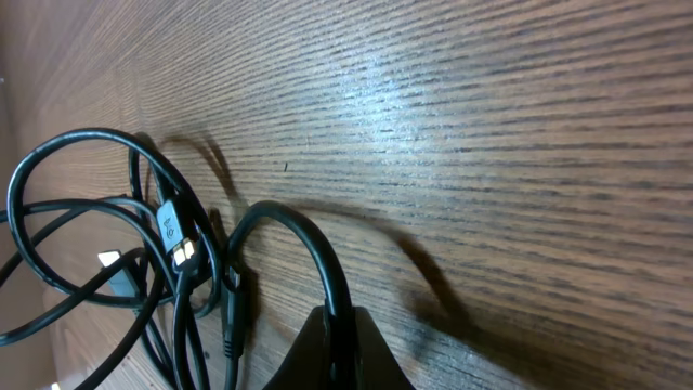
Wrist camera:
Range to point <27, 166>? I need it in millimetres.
~166 mm
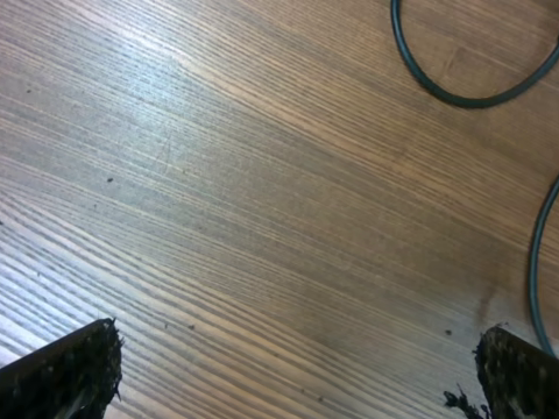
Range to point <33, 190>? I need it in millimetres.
~259 mm
